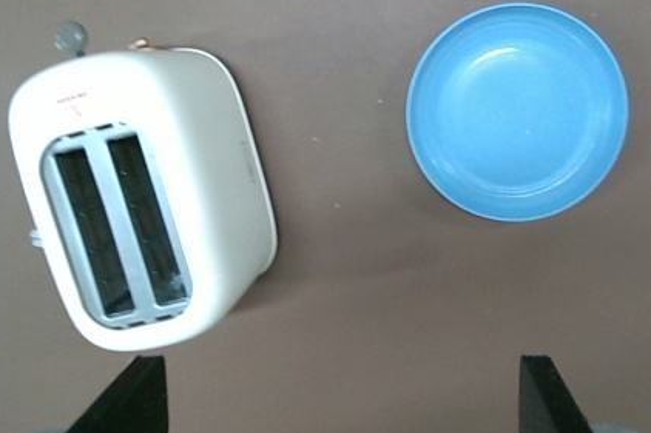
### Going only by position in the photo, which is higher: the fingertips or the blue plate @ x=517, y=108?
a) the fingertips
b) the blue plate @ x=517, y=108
b

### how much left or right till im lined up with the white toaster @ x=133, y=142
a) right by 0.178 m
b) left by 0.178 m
b

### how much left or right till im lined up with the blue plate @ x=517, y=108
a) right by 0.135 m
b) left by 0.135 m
a

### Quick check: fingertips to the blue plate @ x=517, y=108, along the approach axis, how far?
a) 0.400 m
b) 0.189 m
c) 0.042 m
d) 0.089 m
a

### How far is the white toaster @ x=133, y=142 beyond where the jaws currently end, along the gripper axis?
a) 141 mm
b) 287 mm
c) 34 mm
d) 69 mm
b

